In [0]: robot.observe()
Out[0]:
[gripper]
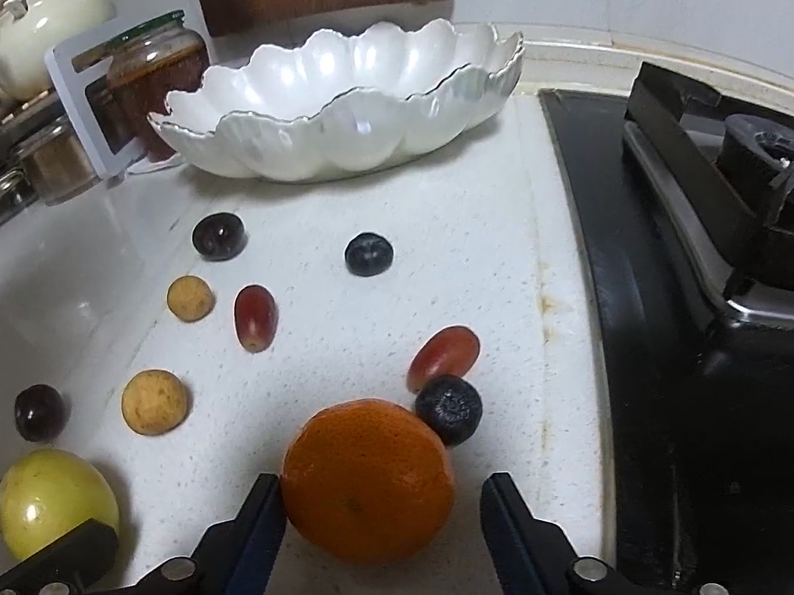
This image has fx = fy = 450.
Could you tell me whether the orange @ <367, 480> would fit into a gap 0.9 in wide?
No.

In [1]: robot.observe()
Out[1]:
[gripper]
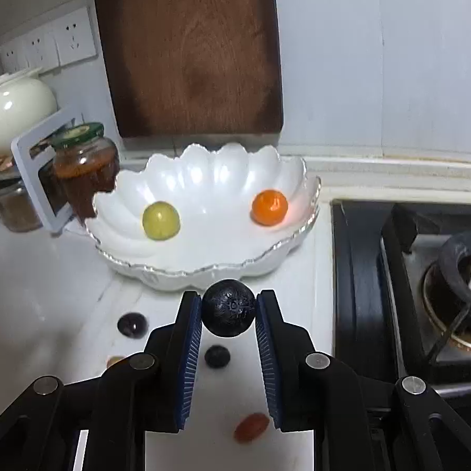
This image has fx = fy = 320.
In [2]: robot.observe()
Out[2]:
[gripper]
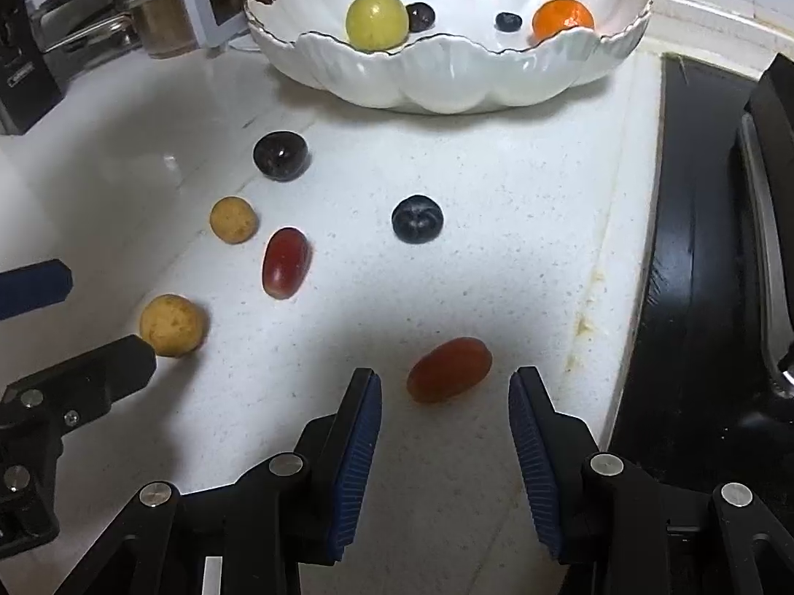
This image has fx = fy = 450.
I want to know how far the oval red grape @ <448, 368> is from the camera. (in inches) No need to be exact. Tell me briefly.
Roughly 6 in.

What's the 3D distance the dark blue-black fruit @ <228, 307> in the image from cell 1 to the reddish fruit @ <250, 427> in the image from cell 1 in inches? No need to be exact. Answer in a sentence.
It comes to 6 in.

